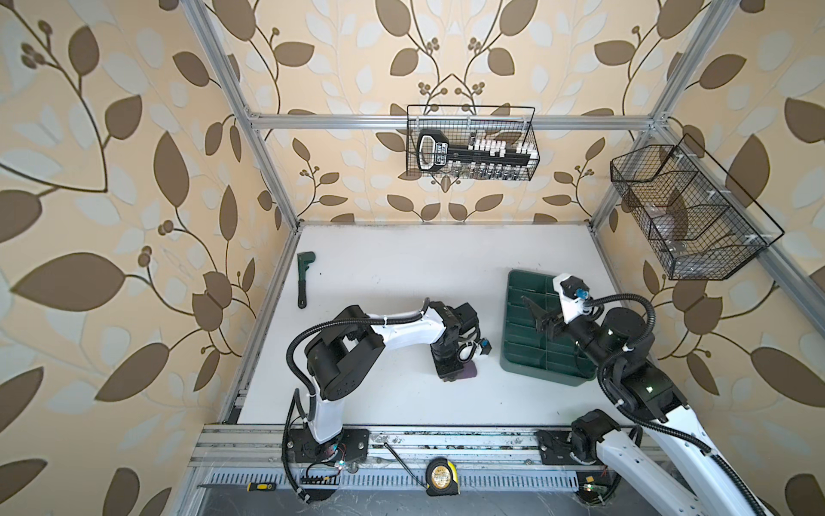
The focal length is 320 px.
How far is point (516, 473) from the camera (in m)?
0.719
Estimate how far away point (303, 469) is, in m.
0.724
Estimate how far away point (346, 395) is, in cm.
51.9
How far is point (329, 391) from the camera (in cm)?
47.4
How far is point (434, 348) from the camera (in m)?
0.743
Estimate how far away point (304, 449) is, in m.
0.742
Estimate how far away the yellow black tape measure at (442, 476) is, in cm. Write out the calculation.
Edge pixels: (425, 477), (458, 475)
Physical size ~ 7.1 cm
Apparent size = sqrt((458 - 425)**2 + (477 - 475)**2) = 33 px
Distance from the camera = focal length * physical size / apparent size = 320 * 7.1 / 33 = 68.8 cm
